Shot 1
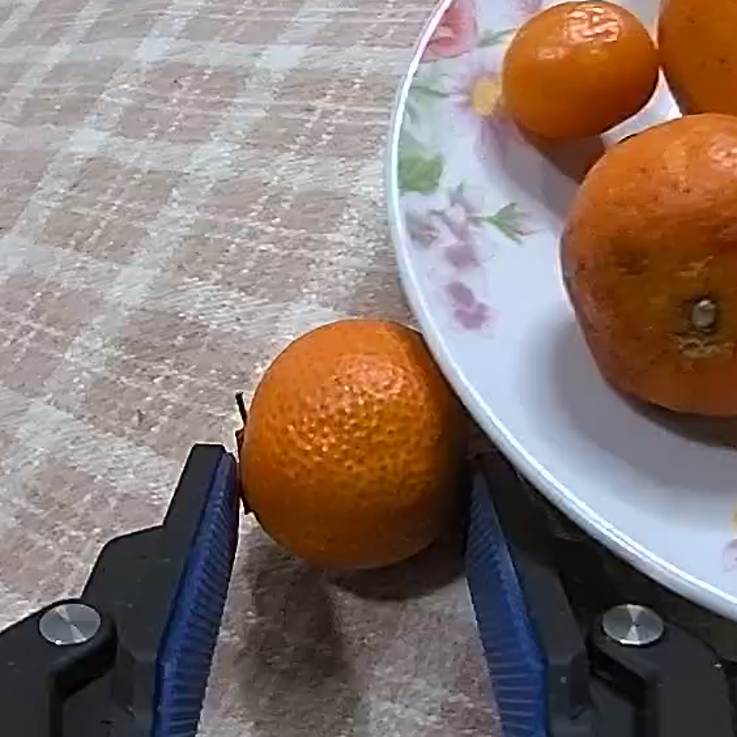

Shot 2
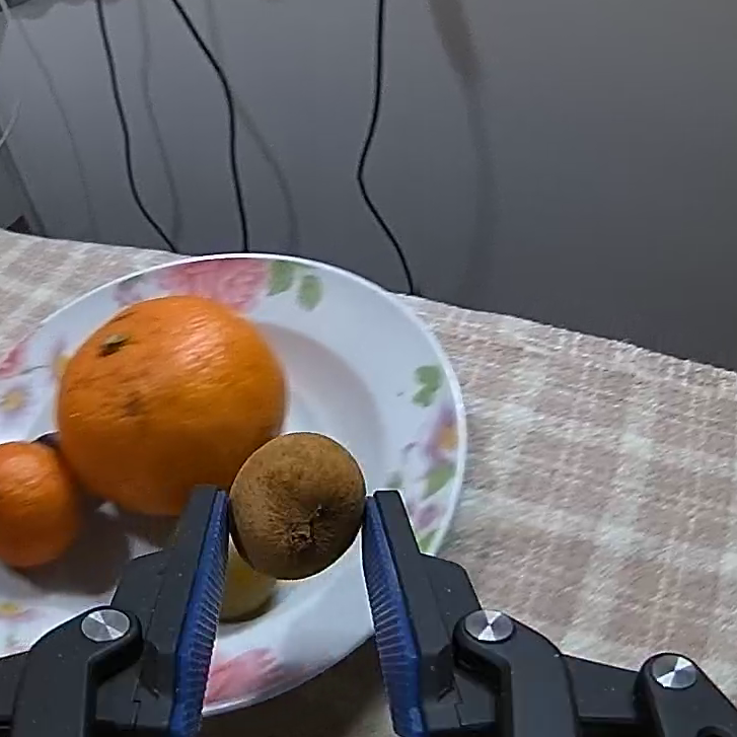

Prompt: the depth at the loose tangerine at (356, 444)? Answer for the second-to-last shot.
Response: 10.3 centimeters

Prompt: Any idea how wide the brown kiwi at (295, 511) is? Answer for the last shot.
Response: 2.5 centimeters

